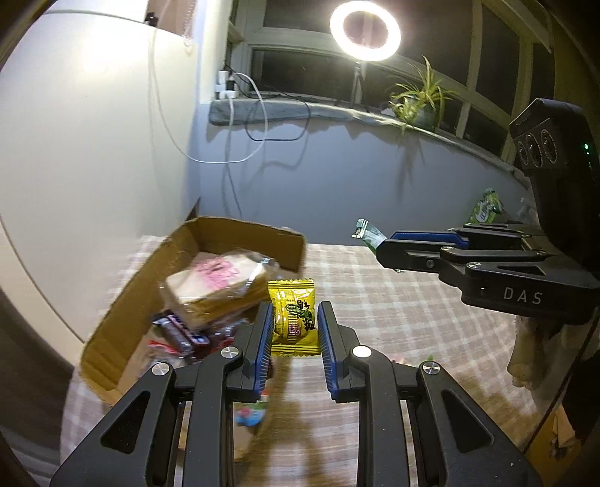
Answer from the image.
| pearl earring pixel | Pearl earring not found. |
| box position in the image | [240, 229] |
